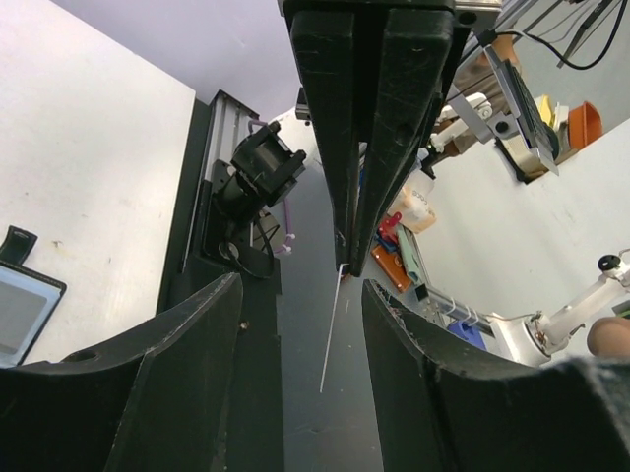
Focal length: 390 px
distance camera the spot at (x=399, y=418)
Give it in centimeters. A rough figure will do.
Approximately 8 centimeters
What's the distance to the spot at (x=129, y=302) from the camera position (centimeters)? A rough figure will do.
Approximately 39 centimeters
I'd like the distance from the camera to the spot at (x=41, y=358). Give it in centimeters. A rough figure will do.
Approximately 31 centimeters
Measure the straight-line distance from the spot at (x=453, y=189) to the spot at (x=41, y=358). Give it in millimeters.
Approximately 2886 millimeters
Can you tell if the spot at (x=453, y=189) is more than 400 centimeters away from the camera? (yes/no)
No
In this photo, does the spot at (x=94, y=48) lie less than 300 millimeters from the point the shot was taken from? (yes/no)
No
